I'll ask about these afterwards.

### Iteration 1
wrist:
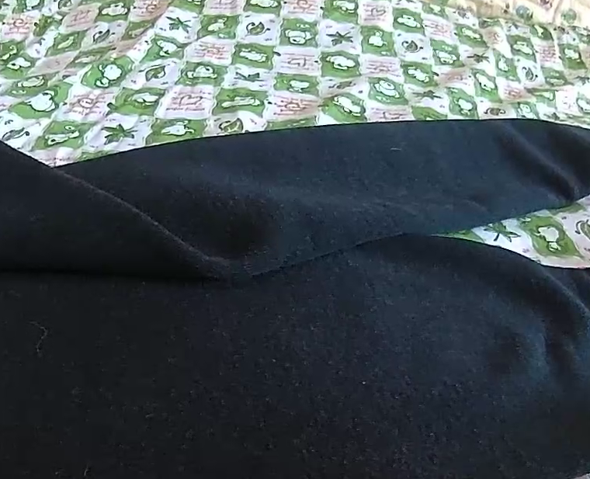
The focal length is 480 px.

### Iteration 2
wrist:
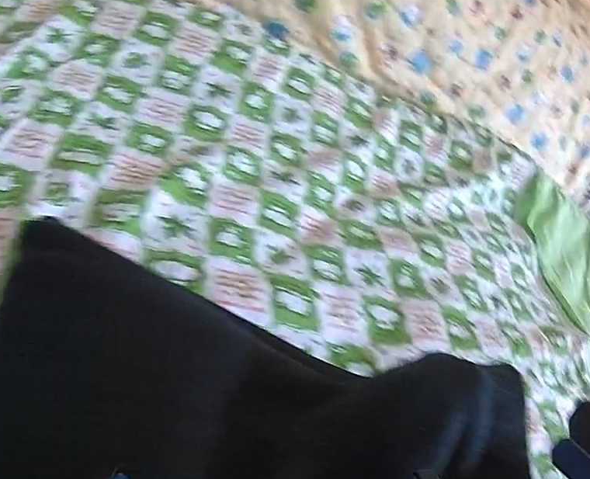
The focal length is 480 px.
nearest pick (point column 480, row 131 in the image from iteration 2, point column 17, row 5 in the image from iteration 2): point column 17, row 5 in the image from iteration 2

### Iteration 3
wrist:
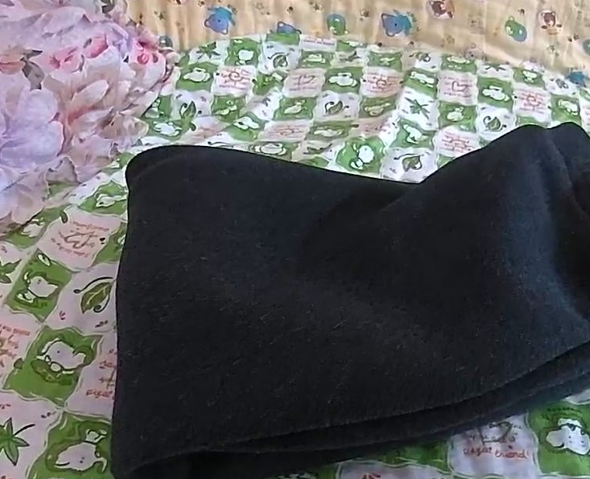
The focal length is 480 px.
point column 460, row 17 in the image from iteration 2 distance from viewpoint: 23.5 in
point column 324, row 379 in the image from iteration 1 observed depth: 6.7 in
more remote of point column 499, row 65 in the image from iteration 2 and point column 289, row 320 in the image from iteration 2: point column 499, row 65 in the image from iteration 2
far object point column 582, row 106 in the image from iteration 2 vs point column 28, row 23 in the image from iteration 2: point column 582, row 106 in the image from iteration 2
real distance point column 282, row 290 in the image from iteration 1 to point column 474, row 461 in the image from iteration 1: 4.1 in
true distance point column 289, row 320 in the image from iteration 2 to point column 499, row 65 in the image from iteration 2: 22.6 in
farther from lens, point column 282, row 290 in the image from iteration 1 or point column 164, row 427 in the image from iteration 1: point column 282, row 290 in the image from iteration 1
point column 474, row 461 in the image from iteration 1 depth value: 6.0 in
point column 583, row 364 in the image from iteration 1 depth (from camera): 7.5 in
